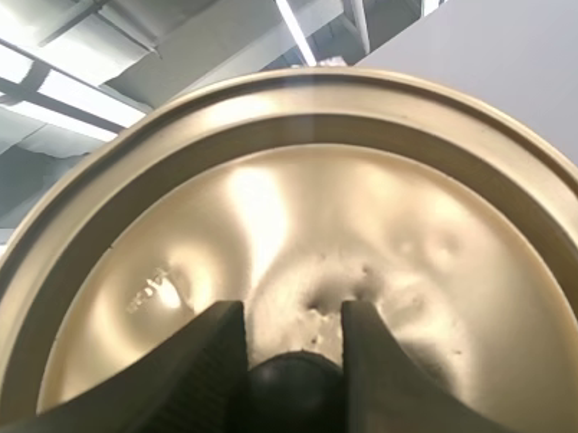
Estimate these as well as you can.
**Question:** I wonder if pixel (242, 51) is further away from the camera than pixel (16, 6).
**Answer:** yes

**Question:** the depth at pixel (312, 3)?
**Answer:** 2.61 m

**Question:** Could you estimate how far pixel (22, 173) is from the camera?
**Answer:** 2.88 m

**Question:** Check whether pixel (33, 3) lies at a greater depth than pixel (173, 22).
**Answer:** no

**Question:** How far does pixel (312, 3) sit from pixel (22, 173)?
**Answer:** 1.64 m

